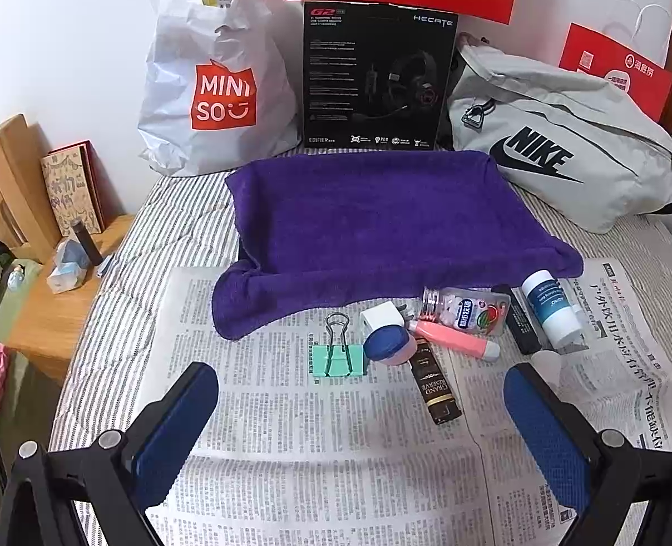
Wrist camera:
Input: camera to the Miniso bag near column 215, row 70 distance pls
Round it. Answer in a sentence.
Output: The z-distance from the camera to the Miniso bag near column 215, row 70 is 35 cm.
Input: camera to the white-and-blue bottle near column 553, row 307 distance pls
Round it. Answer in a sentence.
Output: The z-distance from the camera to the white-and-blue bottle near column 553, row 307 is 28 cm.
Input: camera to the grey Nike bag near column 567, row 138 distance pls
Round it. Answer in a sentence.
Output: The z-distance from the camera to the grey Nike bag near column 567, row 138 is 36 cm.
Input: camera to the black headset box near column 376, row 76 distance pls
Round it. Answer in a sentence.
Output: The z-distance from the camera to the black headset box near column 376, row 76 is 42 cm.
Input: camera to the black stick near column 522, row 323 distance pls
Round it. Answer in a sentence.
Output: The z-distance from the camera to the black stick near column 522, row 323 is 29 cm.
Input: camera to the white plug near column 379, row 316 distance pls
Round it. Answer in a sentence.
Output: The z-distance from the camera to the white plug near column 379, row 316 is 28 cm.
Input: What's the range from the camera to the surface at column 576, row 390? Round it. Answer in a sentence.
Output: From the viewpoint of this photo, the surface at column 576, row 390 is 24 cm away.
